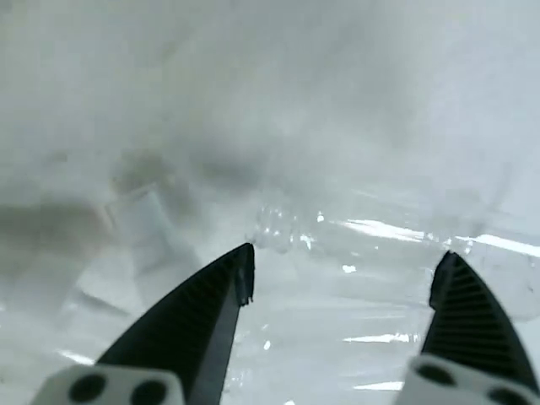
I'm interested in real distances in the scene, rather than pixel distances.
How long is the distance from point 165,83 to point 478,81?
0.12m

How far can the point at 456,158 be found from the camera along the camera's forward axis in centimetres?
16.2

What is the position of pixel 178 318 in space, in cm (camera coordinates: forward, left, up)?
(9.7, 2.5, -2.9)

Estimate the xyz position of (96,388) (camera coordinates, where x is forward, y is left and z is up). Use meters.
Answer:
(0.071, 0.034, -0.034)

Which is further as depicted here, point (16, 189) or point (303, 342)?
point (303, 342)

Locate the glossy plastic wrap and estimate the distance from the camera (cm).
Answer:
[371, 245], 16.2 cm

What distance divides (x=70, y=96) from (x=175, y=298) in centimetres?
7.7

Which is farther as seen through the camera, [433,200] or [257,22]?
[433,200]

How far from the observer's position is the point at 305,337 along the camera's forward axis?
0.571 feet

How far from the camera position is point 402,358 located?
0.647 feet

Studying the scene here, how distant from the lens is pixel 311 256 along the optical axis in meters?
0.16

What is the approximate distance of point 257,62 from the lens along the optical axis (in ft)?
0.43

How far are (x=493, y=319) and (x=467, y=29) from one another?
0.355 ft

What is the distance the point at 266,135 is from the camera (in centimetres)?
14.2

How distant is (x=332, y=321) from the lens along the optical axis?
0.568 ft

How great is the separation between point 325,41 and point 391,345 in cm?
14.6

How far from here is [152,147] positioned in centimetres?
13.8
